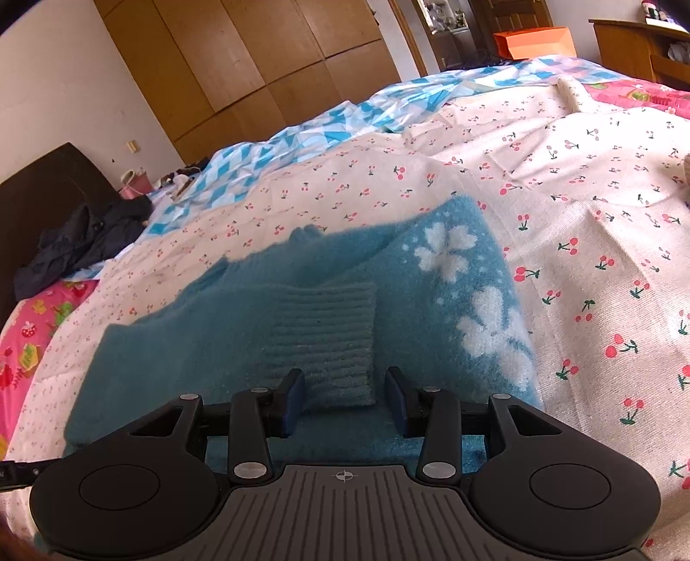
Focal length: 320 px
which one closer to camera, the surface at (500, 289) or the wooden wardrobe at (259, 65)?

surface at (500, 289)

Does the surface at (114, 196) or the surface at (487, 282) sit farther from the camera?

surface at (114, 196)

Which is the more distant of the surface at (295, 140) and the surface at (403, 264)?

surface at (295, 140)

